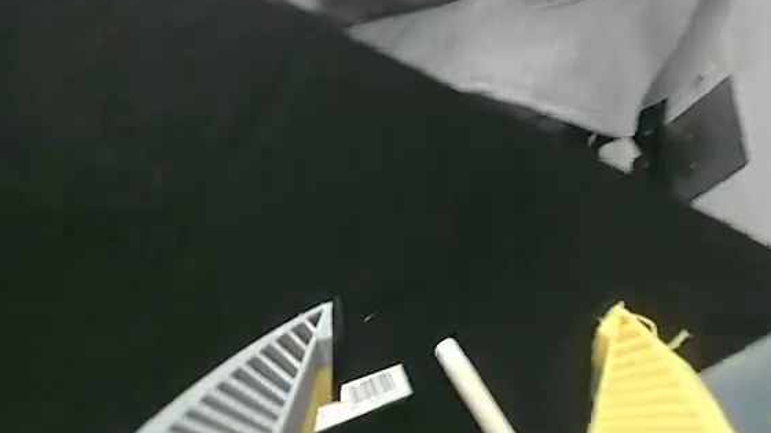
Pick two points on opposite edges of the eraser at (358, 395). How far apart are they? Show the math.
Real size ≈ 1.7 cm
Endpoints: (352, 380), (365, 413)
Apparent size = √((365 − 352)² + (413 − 380)²) = 35 px
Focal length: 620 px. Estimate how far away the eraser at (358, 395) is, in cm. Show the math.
Depth = focal length × real size ÷ apparent size = 620 × 1.7 ÷ 35 = 30.1 cm
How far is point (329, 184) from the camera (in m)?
0.369
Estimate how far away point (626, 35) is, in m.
0.577
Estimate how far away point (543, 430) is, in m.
0.345
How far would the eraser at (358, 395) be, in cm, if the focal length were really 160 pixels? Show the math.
Depth = focal length × real size ÷ apparent size = 160 × 1.7 ÷ 35 = 7.8 cm
